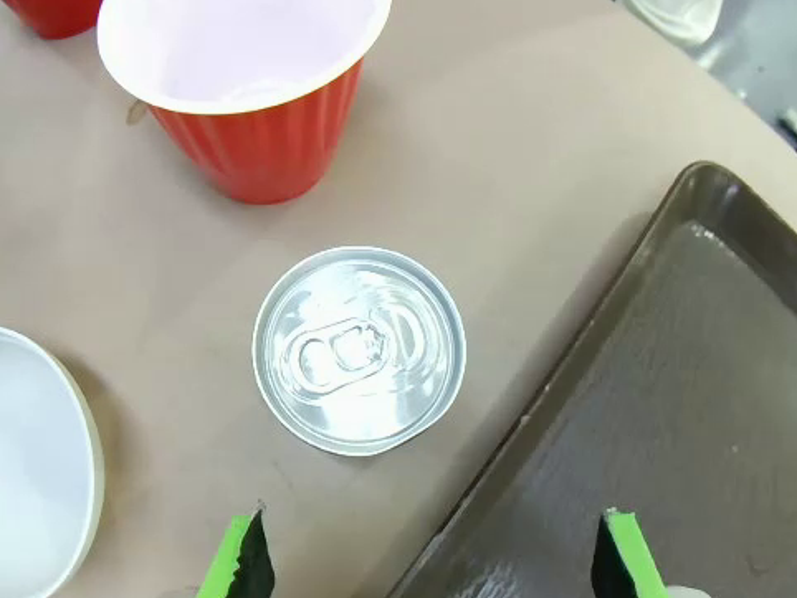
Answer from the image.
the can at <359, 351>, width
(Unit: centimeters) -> 5.0 centimetres.
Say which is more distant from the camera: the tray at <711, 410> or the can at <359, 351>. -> The tray.
